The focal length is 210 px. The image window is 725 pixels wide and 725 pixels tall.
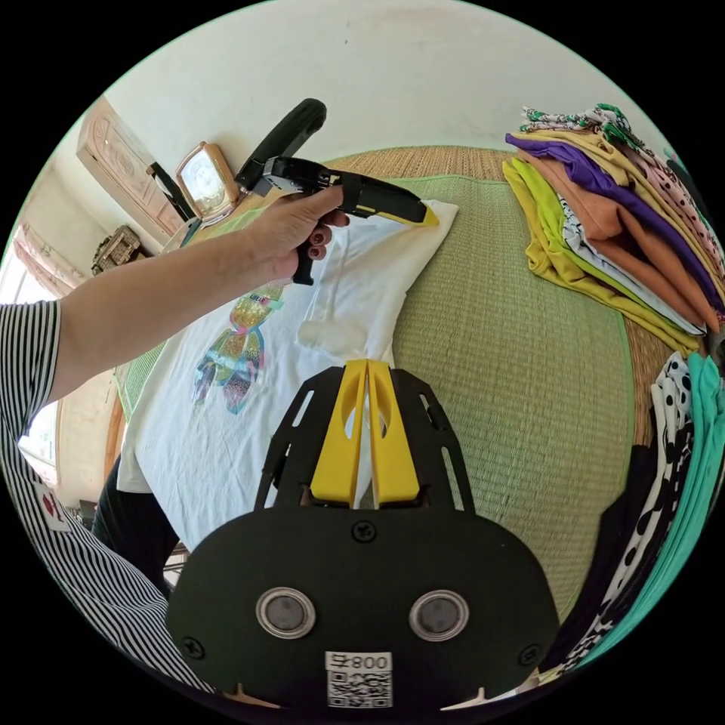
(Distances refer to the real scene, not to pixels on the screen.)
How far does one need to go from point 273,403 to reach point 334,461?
0.542 feet

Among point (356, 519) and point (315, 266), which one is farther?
point (315, 266)

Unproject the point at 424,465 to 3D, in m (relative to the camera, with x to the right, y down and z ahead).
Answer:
(0.020, 0.033, 0.065)

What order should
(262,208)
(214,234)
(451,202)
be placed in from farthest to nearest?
(214,234), (262,208), (451,202)

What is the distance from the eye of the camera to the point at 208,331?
30.8 cm

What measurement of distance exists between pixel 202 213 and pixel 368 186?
109.9cm

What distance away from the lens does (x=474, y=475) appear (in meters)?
0.13

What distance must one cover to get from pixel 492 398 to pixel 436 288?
120 millimetres

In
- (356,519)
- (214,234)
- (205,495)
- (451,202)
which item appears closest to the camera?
(356,519)

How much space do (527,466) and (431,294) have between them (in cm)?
17.8

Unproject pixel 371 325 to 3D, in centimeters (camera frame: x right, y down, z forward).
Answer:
(0.8, -4.0, 20.0)

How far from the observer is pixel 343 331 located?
211 millimetres

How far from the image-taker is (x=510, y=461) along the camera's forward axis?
0.419 feet

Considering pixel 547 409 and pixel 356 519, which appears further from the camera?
pixel 547 409

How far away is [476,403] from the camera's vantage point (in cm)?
15.2

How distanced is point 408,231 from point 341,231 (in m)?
0.11

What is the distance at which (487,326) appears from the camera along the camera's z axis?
6.76 inches

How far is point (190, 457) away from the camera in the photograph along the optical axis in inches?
8.49

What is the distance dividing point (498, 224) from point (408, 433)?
0.30 metres

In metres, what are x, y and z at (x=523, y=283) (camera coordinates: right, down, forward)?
(0.167, -0.087, 0.173)

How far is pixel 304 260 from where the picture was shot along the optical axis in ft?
0.64

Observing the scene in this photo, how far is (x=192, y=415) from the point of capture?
0.798 feet
